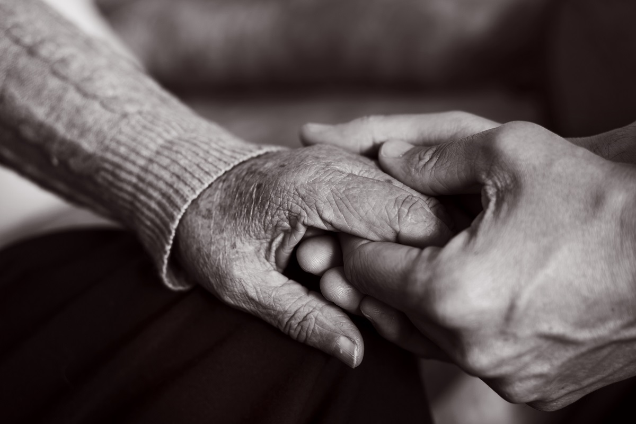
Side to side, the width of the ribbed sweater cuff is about 75 millimetres.
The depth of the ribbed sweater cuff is 380 millimetres.
